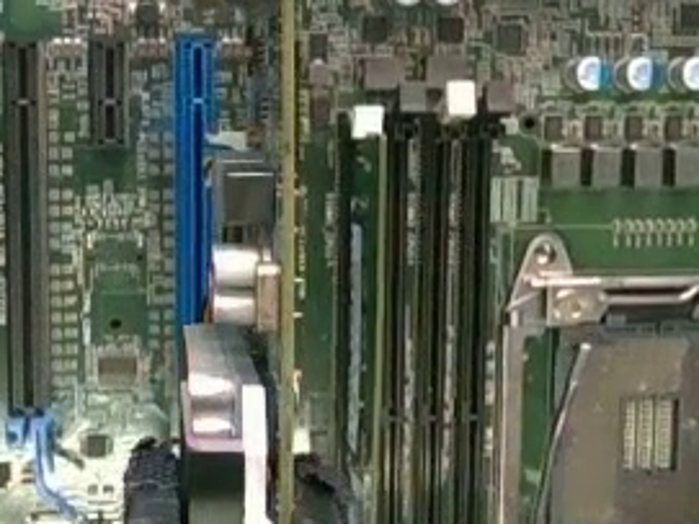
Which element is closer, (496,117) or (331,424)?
(496,117)

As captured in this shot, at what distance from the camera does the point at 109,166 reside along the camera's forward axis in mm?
241

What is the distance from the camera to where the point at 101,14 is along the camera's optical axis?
0.235 meters

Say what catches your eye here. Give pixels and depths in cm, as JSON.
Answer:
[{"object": "processor socket", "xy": [646, 432], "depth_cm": 27.9}, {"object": "gpu", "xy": [228, 445], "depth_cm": 13.2}]

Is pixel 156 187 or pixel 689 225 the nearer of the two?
pixel 156 187

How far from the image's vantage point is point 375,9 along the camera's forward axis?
247 millimetres

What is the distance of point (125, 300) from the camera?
0.811 ft

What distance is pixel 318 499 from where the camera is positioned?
14.1 cm

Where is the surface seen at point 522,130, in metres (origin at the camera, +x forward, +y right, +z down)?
(0.260, 0.042, -0.033)

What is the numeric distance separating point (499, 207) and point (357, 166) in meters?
0.038

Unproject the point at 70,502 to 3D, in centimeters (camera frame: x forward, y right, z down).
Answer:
(25.2, -7.0, 6.0)

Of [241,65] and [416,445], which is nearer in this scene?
[241,65]

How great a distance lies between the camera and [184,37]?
0.234 meters

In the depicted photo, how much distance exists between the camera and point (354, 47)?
0.248m

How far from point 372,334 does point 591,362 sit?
57 millimetres

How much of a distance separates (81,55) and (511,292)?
12.2 centimetres

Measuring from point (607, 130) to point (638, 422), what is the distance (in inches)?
2.95

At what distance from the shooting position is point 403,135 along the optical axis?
0.242 metres
